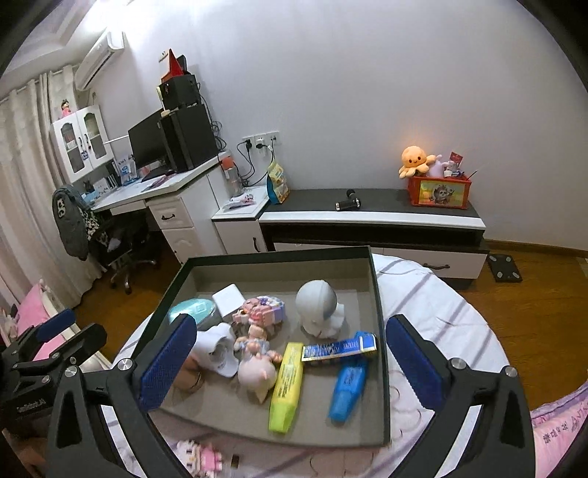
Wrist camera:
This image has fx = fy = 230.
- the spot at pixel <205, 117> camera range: 114.7 cm
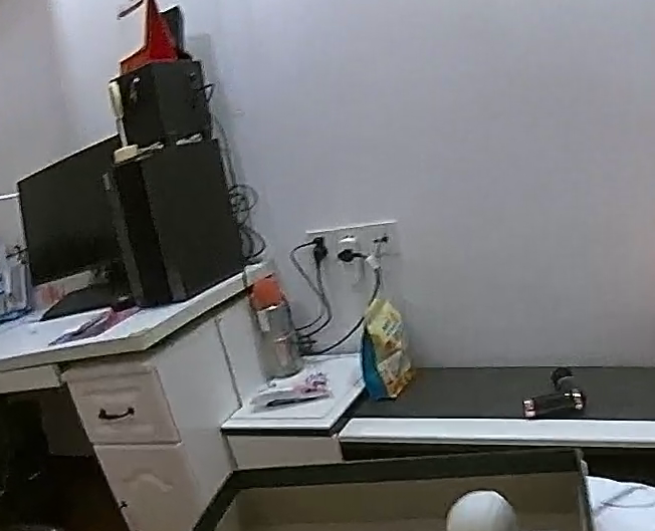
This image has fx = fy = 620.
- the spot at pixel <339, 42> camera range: 149.9 cm
